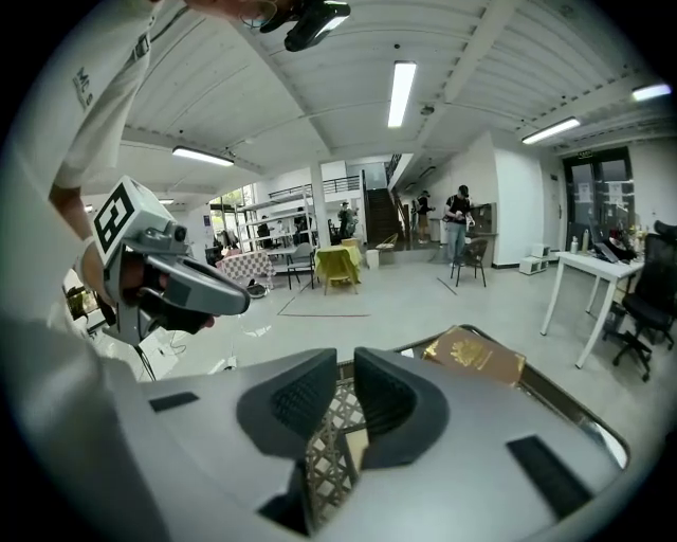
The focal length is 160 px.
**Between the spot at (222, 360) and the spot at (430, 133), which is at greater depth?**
The spot at (430, 133).

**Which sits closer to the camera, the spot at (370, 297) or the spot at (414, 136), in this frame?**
The spot at (370, 297) is the nearer one.

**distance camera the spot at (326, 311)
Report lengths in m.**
Depth: 1.98 m.

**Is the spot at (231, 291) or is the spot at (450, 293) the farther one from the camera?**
Farther: the spot at (450, 293)

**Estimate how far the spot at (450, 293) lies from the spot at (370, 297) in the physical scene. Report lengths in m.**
Approximately 1.12 m.

